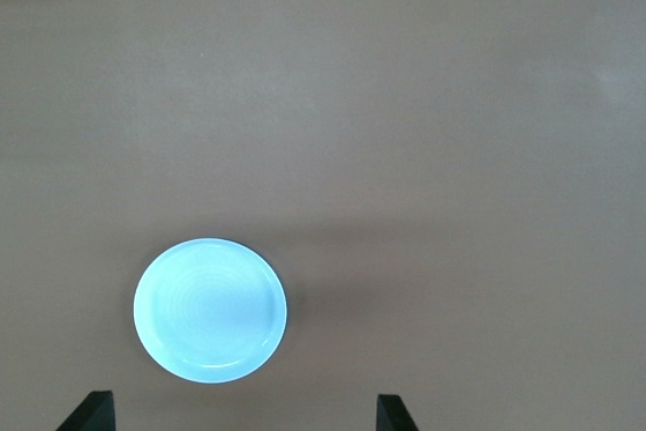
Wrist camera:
Operator: How far in the gripper's pointing direction does the plate seen at [209, 299] lie beyond the fingertips (centimetres)?
Robot: Roughly 38.7 centimetres.
Operator: Lateral offset direction of the plate seen at [209, 299] relative to the TCP: left or right?
Robot: Left.
